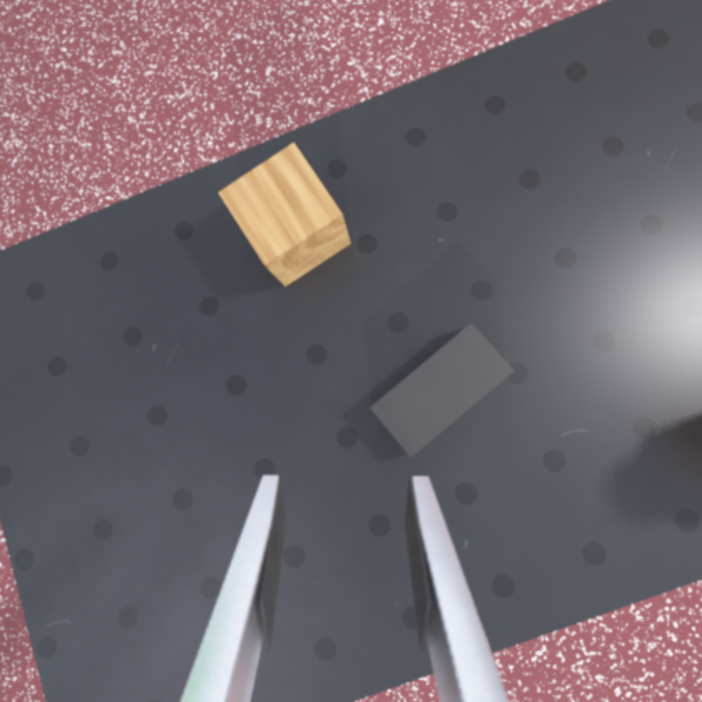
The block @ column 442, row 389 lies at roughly 24.3 cm from the camera.
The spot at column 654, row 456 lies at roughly 25.1 cm from the camera.
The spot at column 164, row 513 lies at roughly 27.1 cm from the camera.
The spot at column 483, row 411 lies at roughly 26.0 cm from the camera.
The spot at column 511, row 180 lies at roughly 27.1 cm from the camera.
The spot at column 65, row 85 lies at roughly 30.3 cm from the camera.
